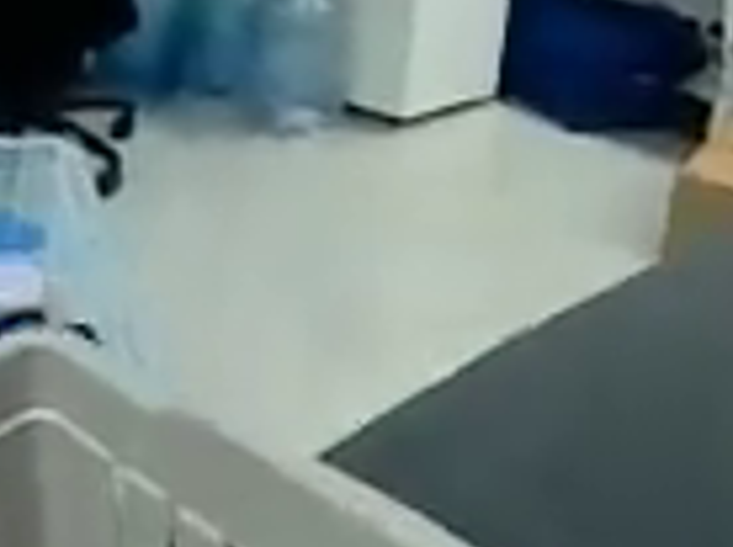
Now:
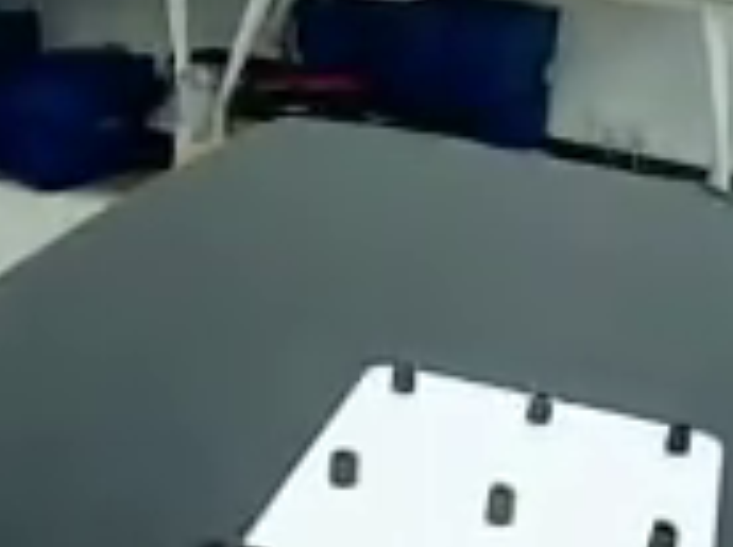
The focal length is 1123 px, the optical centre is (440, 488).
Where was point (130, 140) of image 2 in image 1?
[661, 99]
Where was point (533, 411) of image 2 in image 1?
out of view
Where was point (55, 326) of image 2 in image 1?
out of view
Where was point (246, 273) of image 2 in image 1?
out of view
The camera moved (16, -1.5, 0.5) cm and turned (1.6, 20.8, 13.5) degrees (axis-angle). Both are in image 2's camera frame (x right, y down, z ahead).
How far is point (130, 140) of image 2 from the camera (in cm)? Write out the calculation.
In image 1: (661, 99)
Lens distortion: too large to triangulate
Depth by eye ≈ 299.4 cm
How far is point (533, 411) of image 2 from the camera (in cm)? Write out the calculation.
In image 1: out of view, so can't triangulate
Depth by eye ≈ 47.3 cm
